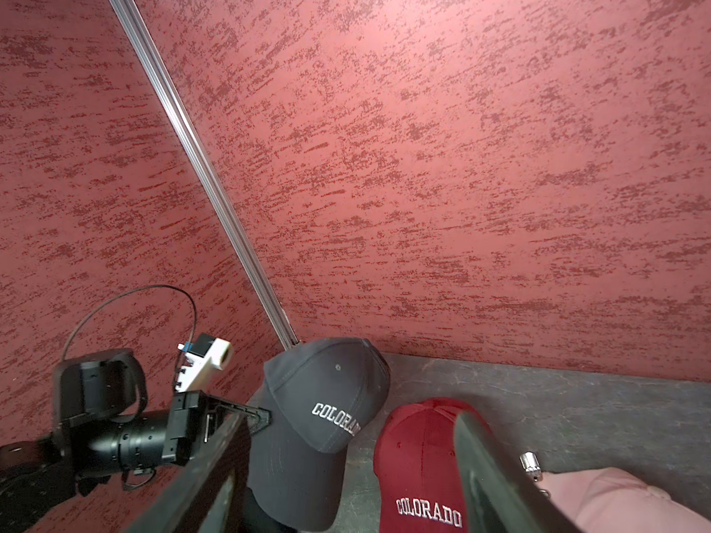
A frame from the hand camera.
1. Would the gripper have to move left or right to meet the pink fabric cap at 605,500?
right
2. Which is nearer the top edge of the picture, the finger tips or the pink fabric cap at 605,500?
the finger tips
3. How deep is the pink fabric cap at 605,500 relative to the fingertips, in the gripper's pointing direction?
roughly 10.2 cm
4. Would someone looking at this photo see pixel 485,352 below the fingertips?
no
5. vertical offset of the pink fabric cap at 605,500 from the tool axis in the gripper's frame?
23.7 cm down
